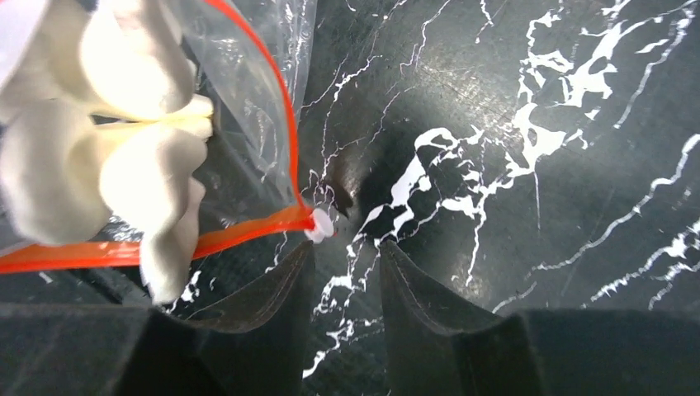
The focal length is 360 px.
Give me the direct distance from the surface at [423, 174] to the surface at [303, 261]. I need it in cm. 10.1
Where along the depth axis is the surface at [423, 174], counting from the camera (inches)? 7.8
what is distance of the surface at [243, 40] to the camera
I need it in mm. 192
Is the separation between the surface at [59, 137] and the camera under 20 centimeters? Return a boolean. true
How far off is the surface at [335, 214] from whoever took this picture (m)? 0.212
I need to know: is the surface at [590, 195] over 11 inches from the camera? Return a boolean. false
